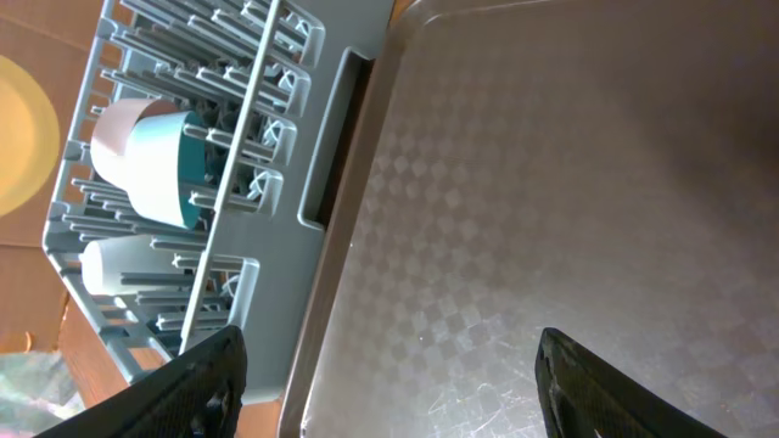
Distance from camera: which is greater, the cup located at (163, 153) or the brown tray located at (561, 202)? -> Looks like the cup.
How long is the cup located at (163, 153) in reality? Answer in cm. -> I'd say 10.2 centimeters.
